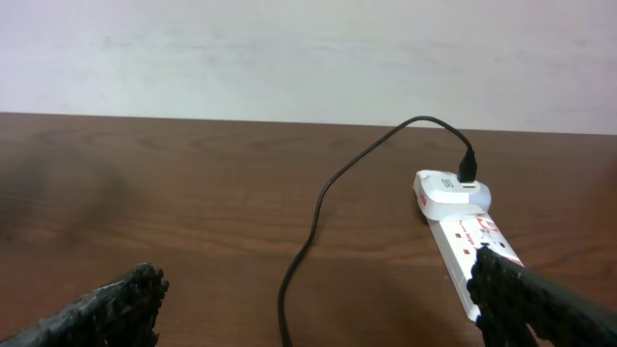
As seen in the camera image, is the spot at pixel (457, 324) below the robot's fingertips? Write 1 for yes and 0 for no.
1.
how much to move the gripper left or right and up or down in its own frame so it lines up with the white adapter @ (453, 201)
Go 15.1 centimetres right and 9.0 centimetres down.
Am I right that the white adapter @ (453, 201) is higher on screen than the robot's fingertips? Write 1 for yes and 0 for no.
1.
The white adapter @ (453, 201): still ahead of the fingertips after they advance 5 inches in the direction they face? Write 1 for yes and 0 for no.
1
